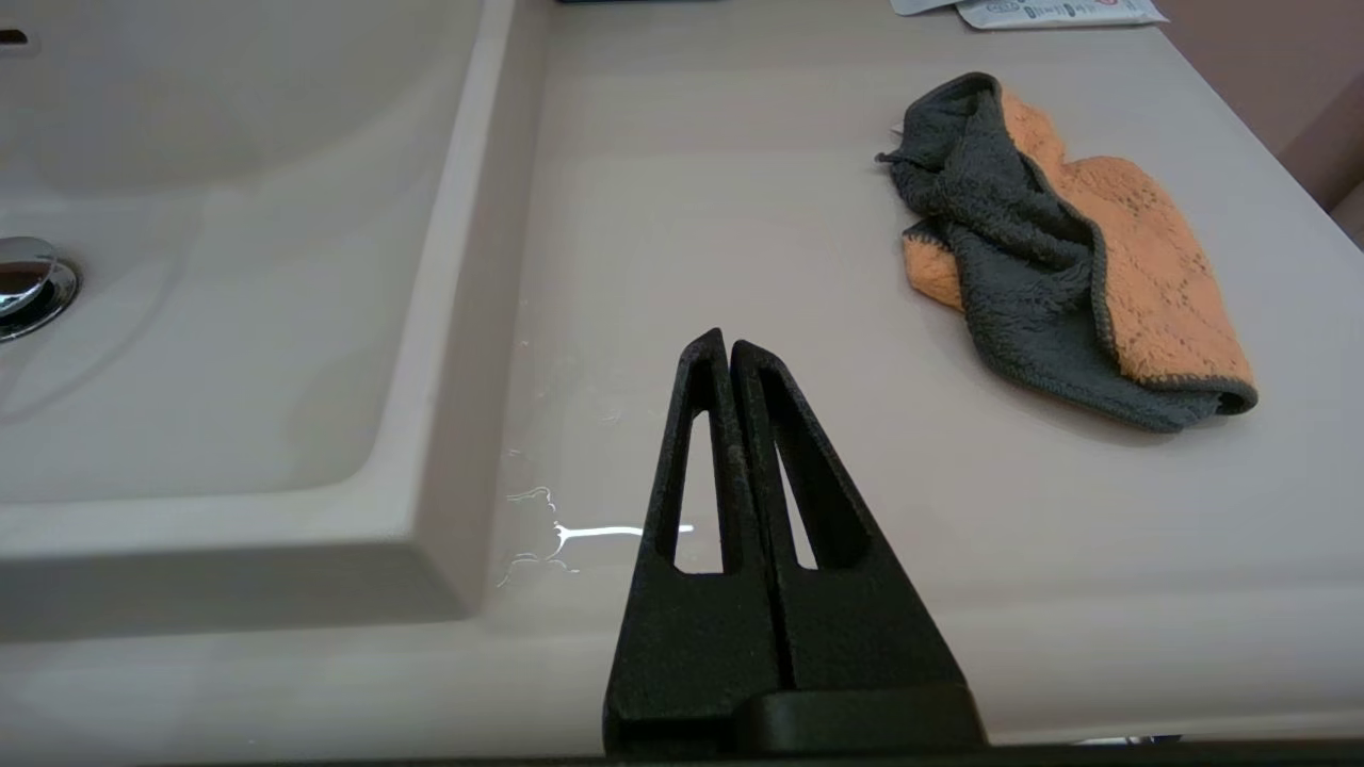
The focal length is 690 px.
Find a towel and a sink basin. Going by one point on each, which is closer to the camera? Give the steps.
Towel: at (1053, 248), depth: about 27.1 cm
Sink basin: at (253, 140), depth: about 38.7 cm
Comparison: 27.1 < 38.7
Closer: towel
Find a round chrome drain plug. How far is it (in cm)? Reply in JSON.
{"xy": [39, 280], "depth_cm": 37.0}
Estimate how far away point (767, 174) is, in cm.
32.6
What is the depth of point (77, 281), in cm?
38.0
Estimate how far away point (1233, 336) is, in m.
0.258
